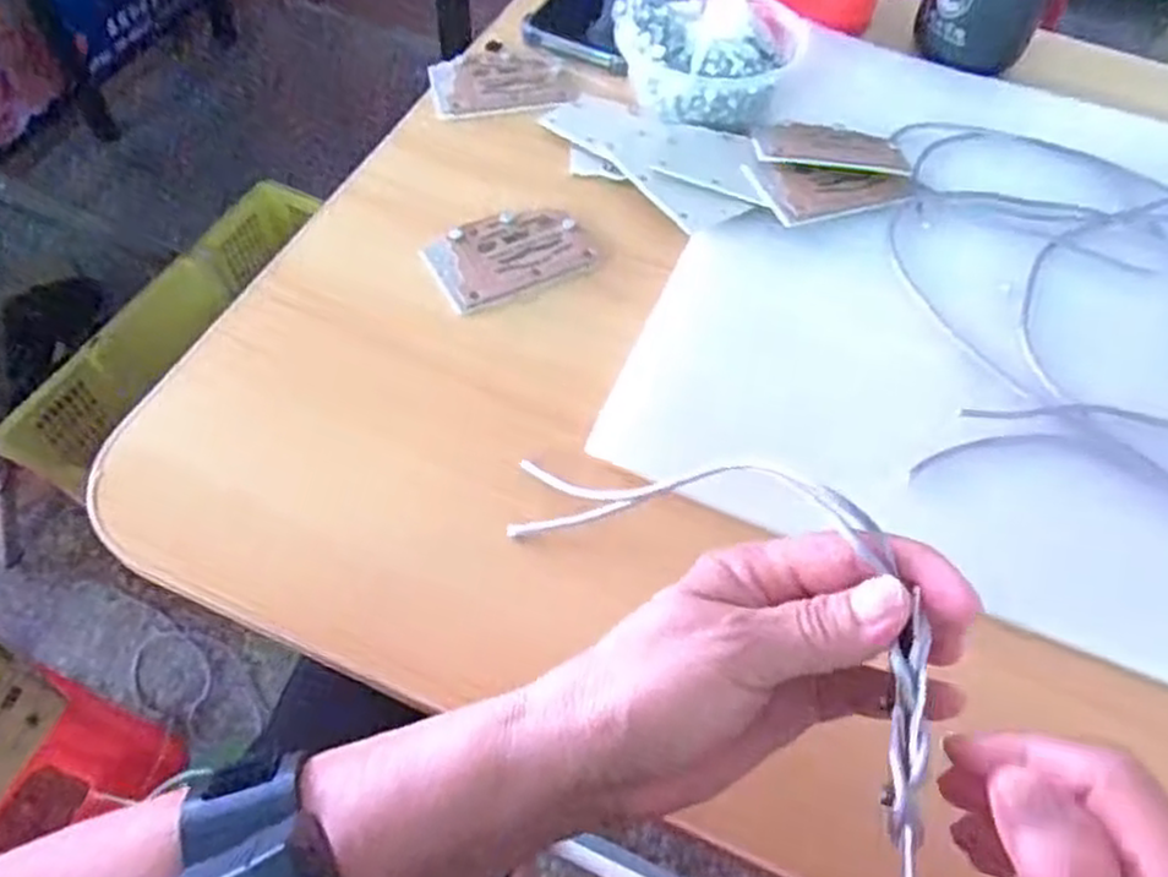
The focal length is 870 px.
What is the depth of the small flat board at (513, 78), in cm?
54.7
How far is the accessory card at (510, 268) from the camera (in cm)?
46.6
